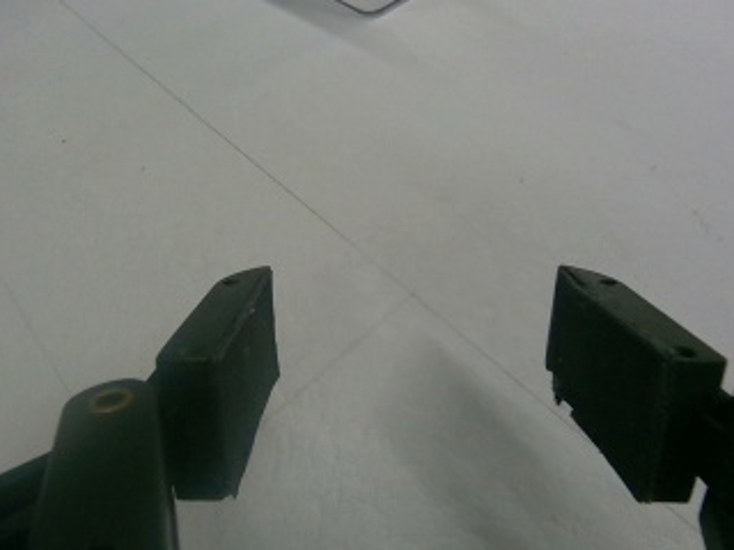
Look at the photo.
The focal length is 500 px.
Query: Range to the point at 111,189?
Result: around 0.188m
Query: Say how much deeper the point at 453,60 sits than the point at 686,406.
Result: around 0.150m
Query: Relative to the camera, is the point at 487,480 farther off than the point at 712,367? Yes or no?
Result: yes
Query: Find the depth of the point at 400,393.
Result: around 0.137m
Query: Is the point at 597,503 at less than 0.27m from the camera? Yes or no?
Result: yes
